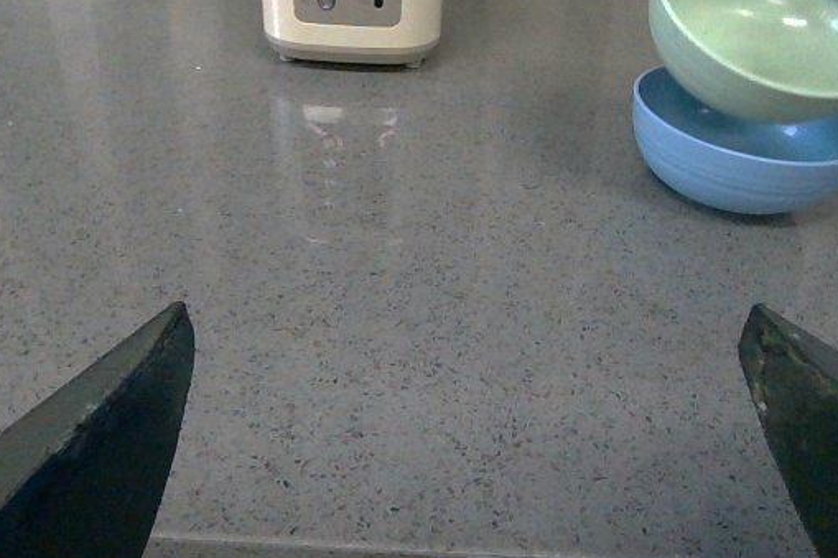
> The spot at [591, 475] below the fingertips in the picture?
Yes.
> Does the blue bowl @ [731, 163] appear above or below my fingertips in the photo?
Above.
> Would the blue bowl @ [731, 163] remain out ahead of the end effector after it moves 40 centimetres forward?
No.
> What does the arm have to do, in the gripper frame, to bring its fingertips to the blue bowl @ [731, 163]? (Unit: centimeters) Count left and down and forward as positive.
-16.4, 8.9, 22.3
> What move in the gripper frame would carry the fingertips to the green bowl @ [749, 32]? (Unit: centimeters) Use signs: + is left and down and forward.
-20.8, 4.8, 32.0
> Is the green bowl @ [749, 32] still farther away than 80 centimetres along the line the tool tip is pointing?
No.
